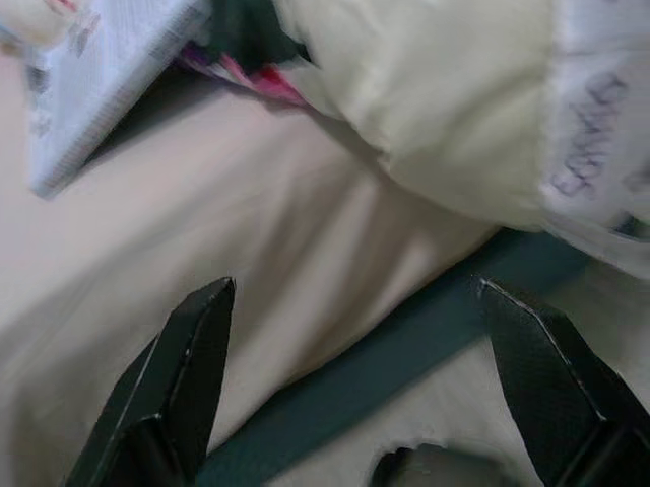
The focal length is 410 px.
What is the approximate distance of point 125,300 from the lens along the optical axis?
0.770 feet

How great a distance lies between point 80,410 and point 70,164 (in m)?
0.17

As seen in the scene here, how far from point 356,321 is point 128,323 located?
0.15m

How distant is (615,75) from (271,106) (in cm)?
17.9

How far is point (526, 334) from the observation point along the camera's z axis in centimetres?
8.9

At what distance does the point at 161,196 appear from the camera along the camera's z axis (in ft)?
0.80

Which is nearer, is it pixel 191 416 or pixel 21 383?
pixel 191 416

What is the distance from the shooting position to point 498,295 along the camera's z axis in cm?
10.4

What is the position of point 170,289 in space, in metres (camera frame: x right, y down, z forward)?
(-0.088, 0.028, 0.237)

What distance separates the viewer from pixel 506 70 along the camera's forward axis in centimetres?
12.3

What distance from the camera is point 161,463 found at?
0.07 metres

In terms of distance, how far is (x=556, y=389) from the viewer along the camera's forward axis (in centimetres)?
7.8

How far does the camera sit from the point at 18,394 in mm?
239

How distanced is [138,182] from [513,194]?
0.716 ft

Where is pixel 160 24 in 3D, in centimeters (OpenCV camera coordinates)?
(-9.6, -12.7, 24.3)

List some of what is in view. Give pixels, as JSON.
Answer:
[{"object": "dark green strip", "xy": [396, 366]}]

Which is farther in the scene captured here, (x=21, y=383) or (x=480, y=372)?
(x=480, y=372)

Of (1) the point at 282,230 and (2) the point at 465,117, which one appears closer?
(2) the point at 465,117
